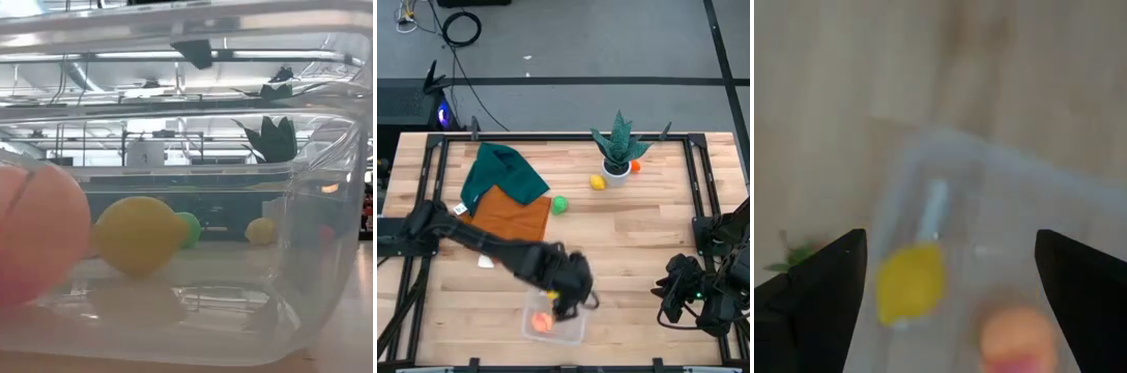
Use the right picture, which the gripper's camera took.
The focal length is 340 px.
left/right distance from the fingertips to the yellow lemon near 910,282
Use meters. left: 0.017 meters
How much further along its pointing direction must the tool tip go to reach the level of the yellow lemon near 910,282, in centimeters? 8.1 centimeters
